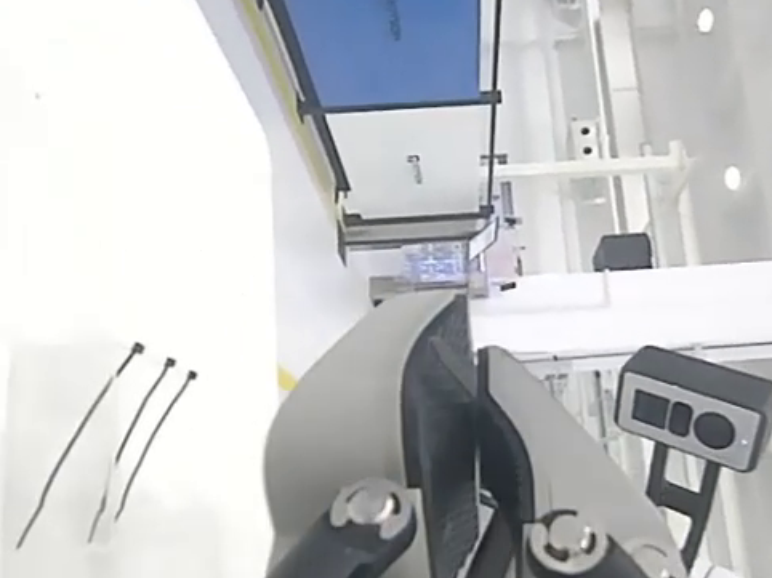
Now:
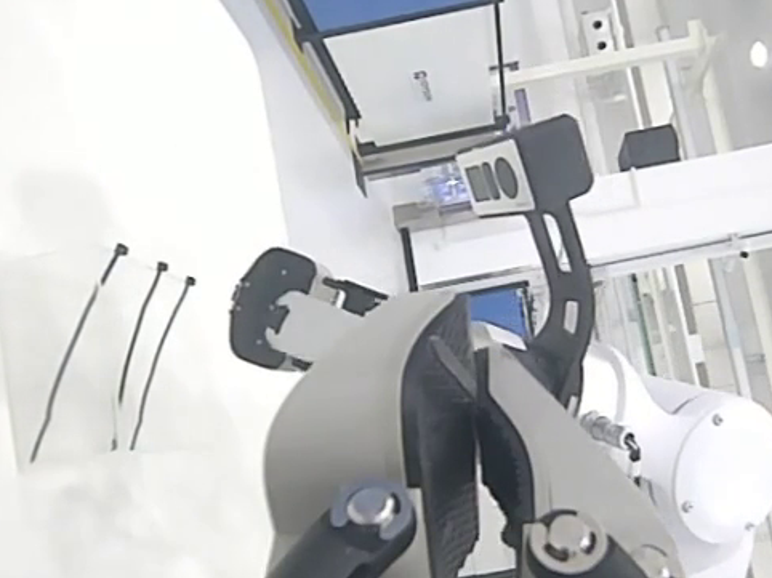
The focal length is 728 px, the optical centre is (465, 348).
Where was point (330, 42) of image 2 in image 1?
[331, 117]
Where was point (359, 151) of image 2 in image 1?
[344, 221]
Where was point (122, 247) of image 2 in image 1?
[139, 346]
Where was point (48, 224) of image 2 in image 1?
[70, 314]
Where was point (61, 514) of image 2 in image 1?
out of view
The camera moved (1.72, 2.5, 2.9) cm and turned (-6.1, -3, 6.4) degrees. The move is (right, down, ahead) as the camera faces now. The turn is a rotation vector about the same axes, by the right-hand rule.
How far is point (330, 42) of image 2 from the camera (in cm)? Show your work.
In image 1: (331, 117)
Lens distortion: small
With the camera's turn undone = (331, 117) rotated by (6.1, 3, -6.4) degrees = (336, 46)
Shift in x = 336 − 330 = 6 px, too small to triangulate
Depth ≈ 335.9 cm
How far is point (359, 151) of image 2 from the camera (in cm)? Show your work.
In image 1: (344, 221)
Lens distortion: small
With the camera's turn undone = (344, 221) rotated by (6.1, 3, -6.4) degrees = (362, 153)
Shift in x = 362 − 359 = 3 px, too small to triangulate
Depth ≈ 422.4 cm
